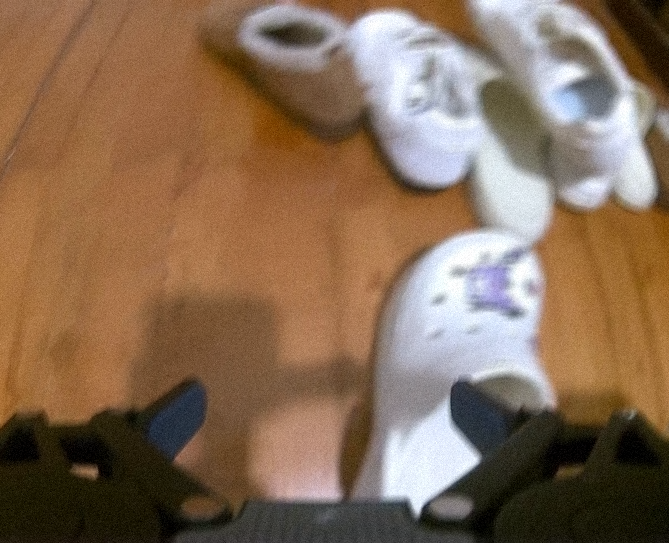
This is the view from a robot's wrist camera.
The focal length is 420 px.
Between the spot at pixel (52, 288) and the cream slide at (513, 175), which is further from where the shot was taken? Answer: Probably the cream slide at (513, 175).
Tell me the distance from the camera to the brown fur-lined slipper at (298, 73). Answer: That's 33.2 centimeters.
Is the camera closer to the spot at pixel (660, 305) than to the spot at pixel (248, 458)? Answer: no
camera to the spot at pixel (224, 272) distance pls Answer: I'd say 34.1 centimeters.
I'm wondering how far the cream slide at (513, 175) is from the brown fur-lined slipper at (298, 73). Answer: About 23.1 centimeters.
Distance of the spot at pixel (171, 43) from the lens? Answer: The spot at pixel (171, 43) sits about 44.8 centimeters away.
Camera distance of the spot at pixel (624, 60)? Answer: I'd say 63.1 centimeters.
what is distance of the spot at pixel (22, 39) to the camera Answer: Roughly 43.4 centimeters.
